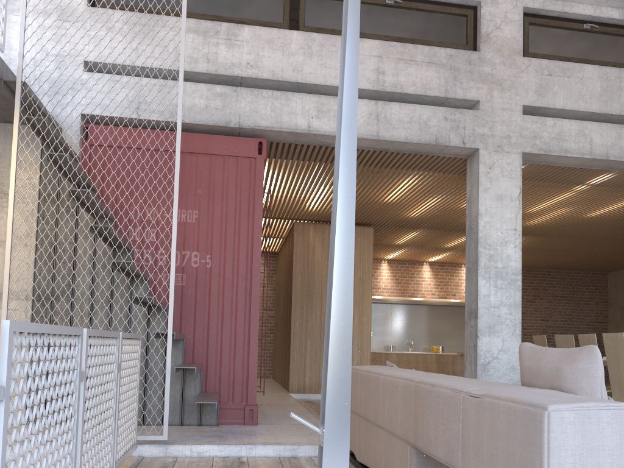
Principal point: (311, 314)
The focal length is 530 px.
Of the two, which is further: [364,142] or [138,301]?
[364,142]

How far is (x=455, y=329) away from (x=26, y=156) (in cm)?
1087

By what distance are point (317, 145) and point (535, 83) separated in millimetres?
2663

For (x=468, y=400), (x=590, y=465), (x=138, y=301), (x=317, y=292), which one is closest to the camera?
(x=590, y=465)

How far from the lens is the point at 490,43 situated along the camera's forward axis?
6.18 m

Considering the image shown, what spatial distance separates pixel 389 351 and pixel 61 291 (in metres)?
9.37

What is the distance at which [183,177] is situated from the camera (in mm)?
5699

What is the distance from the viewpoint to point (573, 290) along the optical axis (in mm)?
14821

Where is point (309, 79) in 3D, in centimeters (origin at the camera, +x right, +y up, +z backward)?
(-2, 257, -584)

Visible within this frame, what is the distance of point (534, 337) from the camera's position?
7.40m

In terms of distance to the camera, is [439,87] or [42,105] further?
[439,87]

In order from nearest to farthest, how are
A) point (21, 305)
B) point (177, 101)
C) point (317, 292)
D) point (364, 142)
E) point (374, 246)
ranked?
point (21, 305) → point (177, 101) → point (364, 142) → point (317, 292) → point (374, 246)

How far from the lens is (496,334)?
236 inches

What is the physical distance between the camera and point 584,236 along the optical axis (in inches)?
416

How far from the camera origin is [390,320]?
13.5m

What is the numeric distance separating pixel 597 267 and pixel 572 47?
365 inches

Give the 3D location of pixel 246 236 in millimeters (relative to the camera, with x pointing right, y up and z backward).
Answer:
(-706, 838, -5760)

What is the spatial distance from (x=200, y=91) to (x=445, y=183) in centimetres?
360

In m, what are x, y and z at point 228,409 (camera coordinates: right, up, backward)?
(-0.87, -1.00, -5.62)

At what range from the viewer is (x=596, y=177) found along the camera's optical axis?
699cm

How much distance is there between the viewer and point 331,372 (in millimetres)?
1821

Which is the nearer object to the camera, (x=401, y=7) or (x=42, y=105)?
(x=42, y=105)

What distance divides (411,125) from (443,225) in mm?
4210
